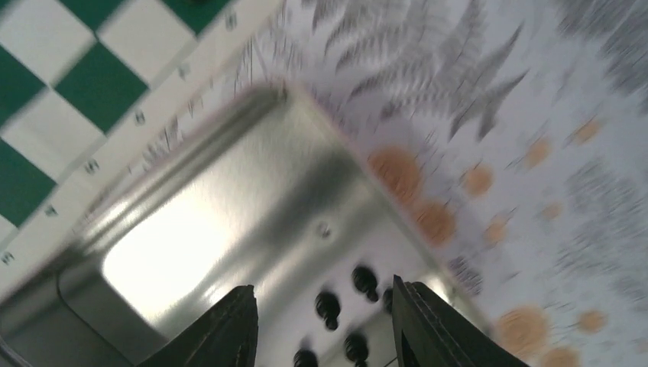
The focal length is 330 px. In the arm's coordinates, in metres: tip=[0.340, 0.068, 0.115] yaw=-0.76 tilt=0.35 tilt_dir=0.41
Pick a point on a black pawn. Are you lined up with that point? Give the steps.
Black pawn: at (365, 282)
Where the gripper would land: (309, 222)
Error right in the image ≈ 0.033 m
Error up in the image ≈ -0.036 m
Image right, in the arm's axes = (cos(yaw), sin(yaw)) = (cos(-0.76), sin(-0.76)) = (0.725, -0.689)
Image up, in the arm's axes = (-sin(yaw), cos(yaw)) = (0.689, 0.725)
Move = error right × image right + error up × image up = 0.033 × (0.725, -0.689) + (-0.036) × (0.689, 0.725) = (-0.001, -0.049) m
Goal = tip + move = (0.340, 0.068) + (-0.001, -0.049) = (0.339, 0.019) m
Distance to move = √((-0.001)² + (-0.049)²) = 0.049 m
Lined up (within 0.02 m)? 0.049 ≥ 0.02, so no
